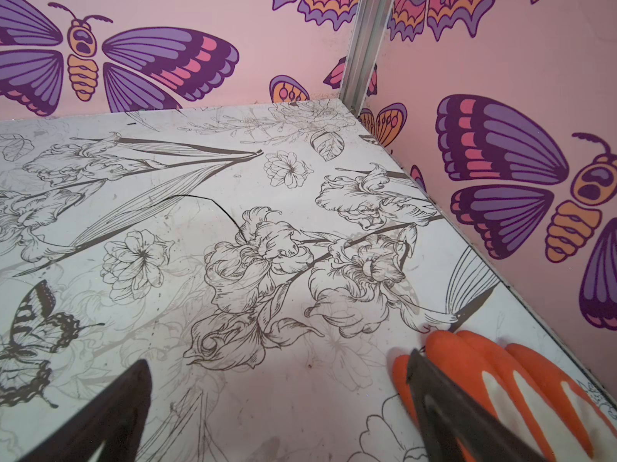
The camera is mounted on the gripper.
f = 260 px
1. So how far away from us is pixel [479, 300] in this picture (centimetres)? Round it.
Around 23cm
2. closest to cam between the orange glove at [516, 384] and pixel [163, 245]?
The orange glove at [516, 384]
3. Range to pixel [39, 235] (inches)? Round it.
Around 8in
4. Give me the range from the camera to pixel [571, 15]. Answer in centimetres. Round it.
Around 22cm
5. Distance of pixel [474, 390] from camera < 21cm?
Yes
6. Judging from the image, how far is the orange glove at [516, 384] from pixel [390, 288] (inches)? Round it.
Around 3in
